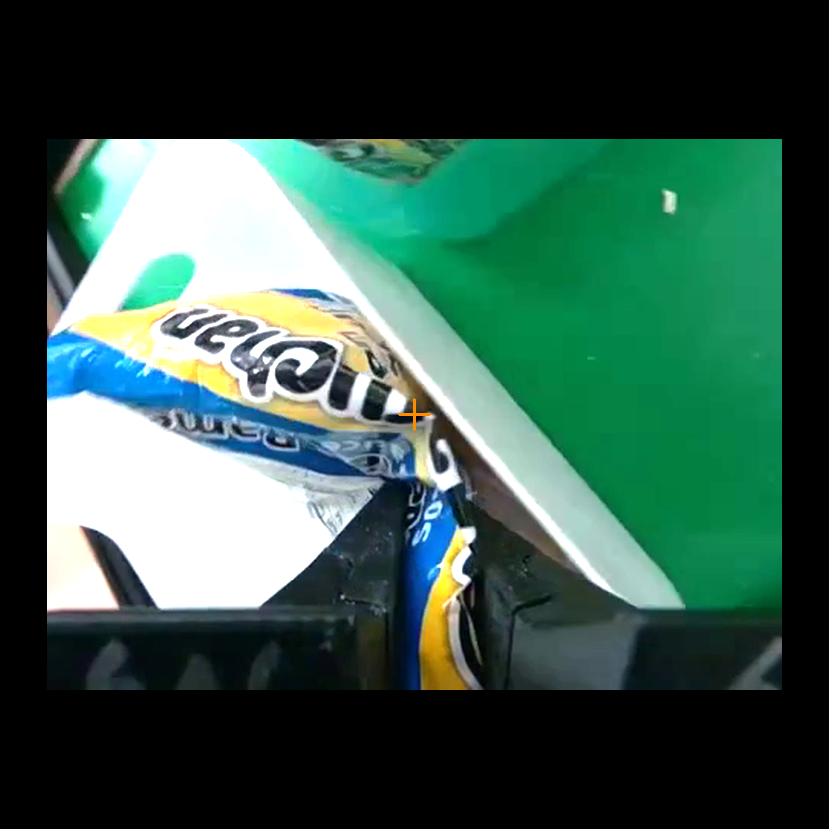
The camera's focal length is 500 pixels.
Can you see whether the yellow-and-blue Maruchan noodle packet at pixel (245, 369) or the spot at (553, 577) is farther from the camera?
The yellow-and-blue Maruchan noodle packet at pixel (245, 369)
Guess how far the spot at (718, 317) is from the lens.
~5.9 inches
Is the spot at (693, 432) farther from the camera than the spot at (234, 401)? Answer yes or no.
Yes
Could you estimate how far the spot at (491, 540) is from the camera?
~3.0 inches
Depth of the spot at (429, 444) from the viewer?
~3.6 inches
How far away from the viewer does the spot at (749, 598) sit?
~6.0 inches
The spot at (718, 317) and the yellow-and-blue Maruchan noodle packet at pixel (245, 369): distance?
~5.3 inches
